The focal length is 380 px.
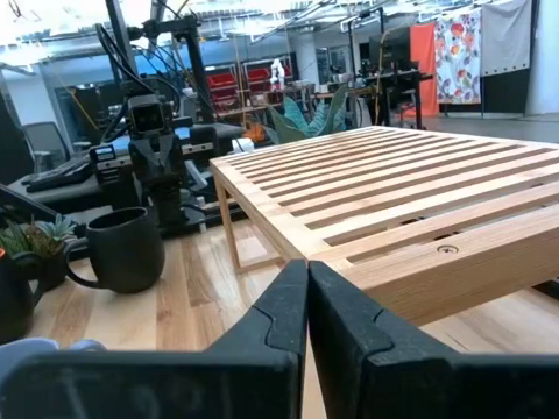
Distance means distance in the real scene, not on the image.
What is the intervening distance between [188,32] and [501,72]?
5878 millimetres

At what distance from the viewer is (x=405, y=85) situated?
19.295 ft

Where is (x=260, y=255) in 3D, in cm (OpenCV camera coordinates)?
(-3.1, 7.4, 60.2)

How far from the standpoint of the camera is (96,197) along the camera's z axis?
3.502 feet

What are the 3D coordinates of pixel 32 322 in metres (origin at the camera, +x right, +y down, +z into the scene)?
(-0.338, 0.155, 0.500)

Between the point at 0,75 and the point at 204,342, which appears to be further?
the point at 0,75

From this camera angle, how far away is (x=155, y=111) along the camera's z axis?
1.913 ft

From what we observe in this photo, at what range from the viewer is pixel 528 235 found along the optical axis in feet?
0.601

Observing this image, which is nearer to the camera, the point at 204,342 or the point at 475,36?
the point at 204,342

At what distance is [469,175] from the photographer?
0.920 ft

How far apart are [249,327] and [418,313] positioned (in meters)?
0.125

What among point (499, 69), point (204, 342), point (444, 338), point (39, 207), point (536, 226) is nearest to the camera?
point (536, 226)

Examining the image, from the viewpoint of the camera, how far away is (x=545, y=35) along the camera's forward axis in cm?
535.0

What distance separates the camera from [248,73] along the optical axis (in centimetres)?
562.3

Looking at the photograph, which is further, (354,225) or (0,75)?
(0,75)

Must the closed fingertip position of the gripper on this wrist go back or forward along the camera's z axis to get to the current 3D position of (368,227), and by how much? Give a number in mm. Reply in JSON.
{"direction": "forward", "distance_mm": 105}

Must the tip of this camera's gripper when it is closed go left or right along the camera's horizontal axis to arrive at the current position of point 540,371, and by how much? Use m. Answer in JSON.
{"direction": "right", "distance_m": 0.016}

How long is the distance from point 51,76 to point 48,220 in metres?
5.454

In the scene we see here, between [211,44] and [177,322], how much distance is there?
18.668 ft

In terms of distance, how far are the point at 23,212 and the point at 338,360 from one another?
839mm

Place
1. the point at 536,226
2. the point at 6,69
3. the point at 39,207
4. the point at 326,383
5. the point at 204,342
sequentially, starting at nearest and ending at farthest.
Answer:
the point at 326,383 < the point at 536,226 < the point at 204,342 < the point at 39,207 < the point at 6,69

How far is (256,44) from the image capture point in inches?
221.59

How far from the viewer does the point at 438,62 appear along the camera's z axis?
20.216ft

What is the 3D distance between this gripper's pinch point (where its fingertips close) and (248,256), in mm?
500

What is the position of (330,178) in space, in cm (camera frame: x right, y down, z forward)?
(4.4, -2.7, 32.8)

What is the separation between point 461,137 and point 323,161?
0.150 m

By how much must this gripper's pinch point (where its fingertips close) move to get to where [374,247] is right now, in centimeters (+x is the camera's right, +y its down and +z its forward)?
(3.9, -0.1, 7.9)
